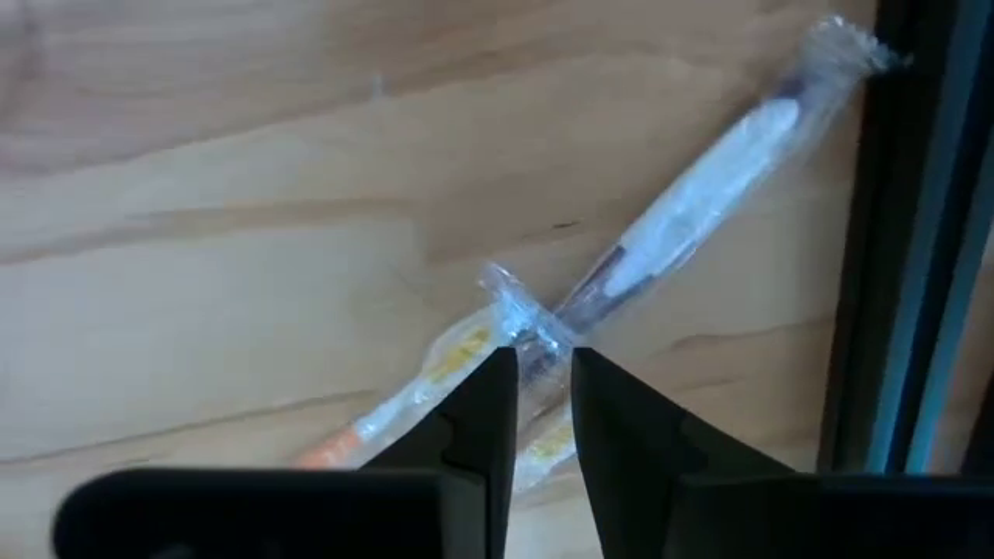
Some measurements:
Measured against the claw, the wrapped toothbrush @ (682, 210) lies right.
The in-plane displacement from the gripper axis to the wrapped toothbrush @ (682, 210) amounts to 0.038 m to the right and 0.027 m up.
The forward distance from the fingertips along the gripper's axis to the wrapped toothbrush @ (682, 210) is 0.035 m.
